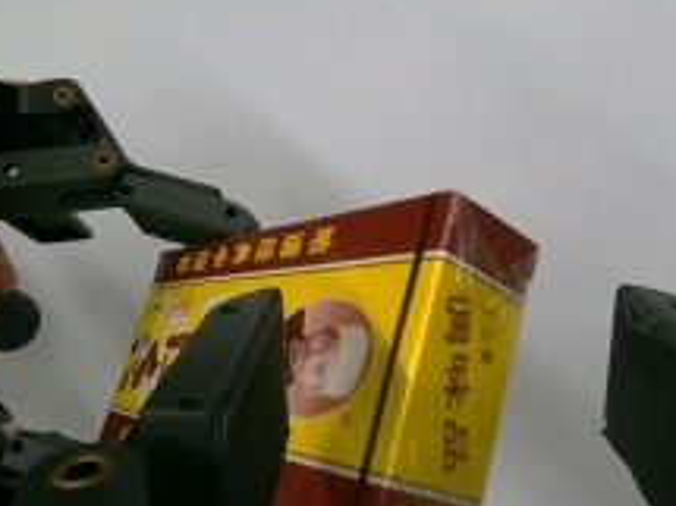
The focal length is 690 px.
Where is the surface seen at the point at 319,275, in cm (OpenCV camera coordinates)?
(-0.3, 0.5, 13.7)

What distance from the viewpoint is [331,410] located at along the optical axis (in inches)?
4.64

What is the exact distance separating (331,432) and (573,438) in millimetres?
150

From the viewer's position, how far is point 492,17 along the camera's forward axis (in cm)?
32.3

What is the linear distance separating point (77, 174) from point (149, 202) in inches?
0.76

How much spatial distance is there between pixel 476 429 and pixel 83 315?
261 mm

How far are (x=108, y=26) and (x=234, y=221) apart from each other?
0.286 meters

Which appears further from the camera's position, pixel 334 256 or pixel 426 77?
pixel 426 77

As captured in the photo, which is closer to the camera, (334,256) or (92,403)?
(334,256)

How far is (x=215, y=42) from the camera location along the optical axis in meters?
0.377

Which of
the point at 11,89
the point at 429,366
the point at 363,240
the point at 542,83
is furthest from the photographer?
the point at 542,83

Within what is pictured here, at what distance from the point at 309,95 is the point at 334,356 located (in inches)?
9.36

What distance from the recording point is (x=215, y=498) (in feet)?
0.225

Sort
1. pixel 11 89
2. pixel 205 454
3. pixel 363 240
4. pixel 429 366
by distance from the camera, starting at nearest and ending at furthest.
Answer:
pixel 205 454 < pixel 429 366 < pixel 363 240 < pixel 11 89

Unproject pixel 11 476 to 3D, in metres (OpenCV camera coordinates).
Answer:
(-0.075, 0.052, 0.162)

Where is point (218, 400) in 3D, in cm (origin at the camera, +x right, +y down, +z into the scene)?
(-1.2, 1.5, 7.0)

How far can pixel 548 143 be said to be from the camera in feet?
0.940

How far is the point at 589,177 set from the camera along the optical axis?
274 mm

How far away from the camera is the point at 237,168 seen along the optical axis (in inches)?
13.25

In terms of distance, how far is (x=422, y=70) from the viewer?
324 mm

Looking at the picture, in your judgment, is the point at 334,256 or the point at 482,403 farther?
the point at 334,256

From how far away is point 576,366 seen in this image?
24.4cm

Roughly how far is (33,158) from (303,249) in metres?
0.083
